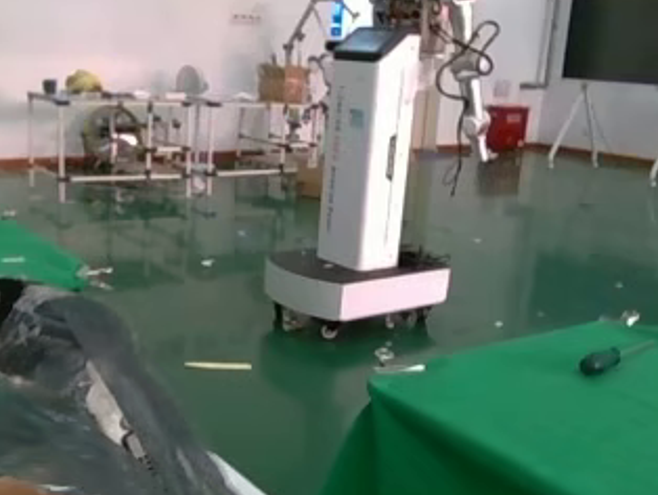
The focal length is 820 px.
In camera coordinates, point 568,1 has a depth of 8.75 meters.
In camera coordinates, point 145,53 has a depth of 6.62 meters.
In camera coordinates, point 336,470 has a depth of 1.20 meters.
In camera coordinates, point 325,78 has a depth of 6.61 meters.
